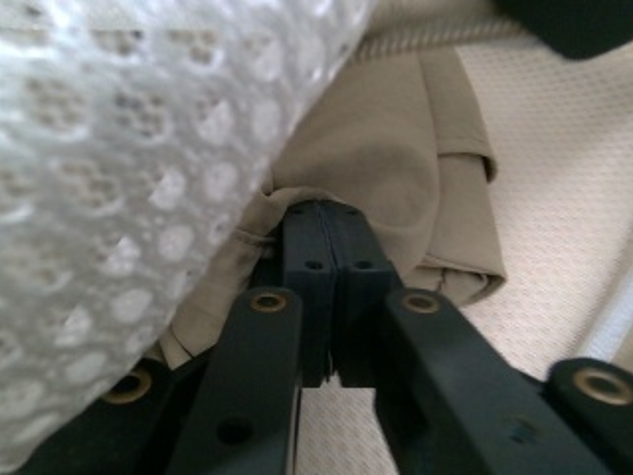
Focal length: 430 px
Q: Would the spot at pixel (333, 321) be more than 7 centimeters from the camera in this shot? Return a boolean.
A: true
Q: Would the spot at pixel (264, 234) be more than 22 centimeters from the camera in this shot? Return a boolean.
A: false
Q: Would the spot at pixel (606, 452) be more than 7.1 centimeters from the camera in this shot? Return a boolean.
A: false
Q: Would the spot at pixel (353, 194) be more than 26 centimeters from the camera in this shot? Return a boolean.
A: false
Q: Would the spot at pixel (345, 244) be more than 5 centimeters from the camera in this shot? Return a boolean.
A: true
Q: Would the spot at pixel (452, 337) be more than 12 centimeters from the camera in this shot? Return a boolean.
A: false
